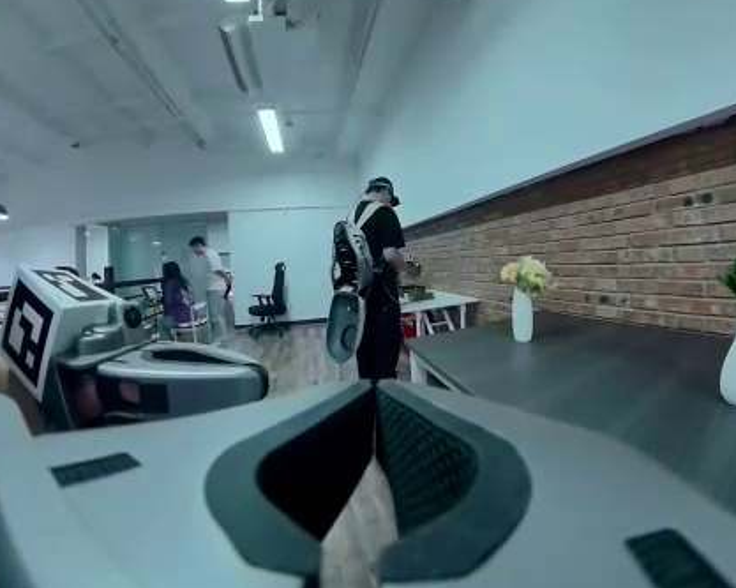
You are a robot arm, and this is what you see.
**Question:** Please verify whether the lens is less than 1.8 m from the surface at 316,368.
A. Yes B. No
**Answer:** B. No

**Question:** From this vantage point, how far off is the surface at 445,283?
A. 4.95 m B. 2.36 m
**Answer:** B. 2.36 m

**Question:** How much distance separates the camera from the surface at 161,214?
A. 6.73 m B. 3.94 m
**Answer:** B. 3.94 m

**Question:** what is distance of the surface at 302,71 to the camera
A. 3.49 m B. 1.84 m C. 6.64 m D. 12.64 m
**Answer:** B. 1.84 m

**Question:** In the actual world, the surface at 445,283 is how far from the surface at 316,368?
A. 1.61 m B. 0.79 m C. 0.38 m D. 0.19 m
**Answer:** A. 1.61 m

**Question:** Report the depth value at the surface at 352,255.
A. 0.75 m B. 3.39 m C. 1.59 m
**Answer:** C. 1.59 m

